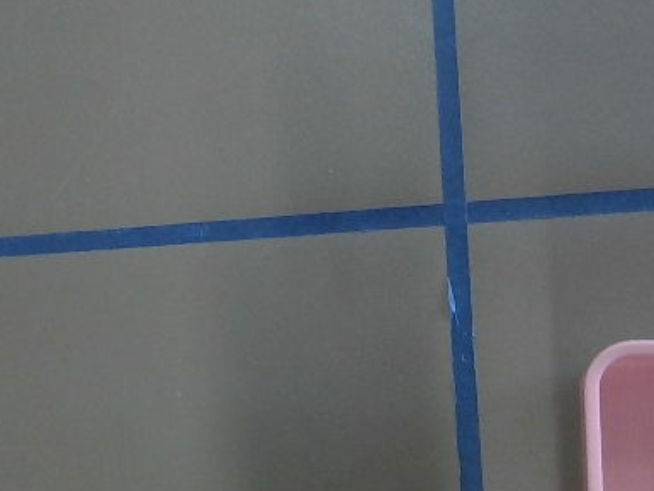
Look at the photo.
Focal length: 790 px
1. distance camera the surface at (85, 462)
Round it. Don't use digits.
thirty-eight centimetres
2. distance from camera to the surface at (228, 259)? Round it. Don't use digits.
thirty-seven centimetres
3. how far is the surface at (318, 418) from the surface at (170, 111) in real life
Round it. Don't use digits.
sixteen centimetres
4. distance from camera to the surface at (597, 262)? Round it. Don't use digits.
thirty-four centimetres
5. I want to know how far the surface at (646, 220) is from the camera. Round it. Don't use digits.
thirty-three centimetres
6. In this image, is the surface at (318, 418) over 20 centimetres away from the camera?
yes
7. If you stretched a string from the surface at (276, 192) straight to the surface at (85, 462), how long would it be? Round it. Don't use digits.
sixteen centimetres
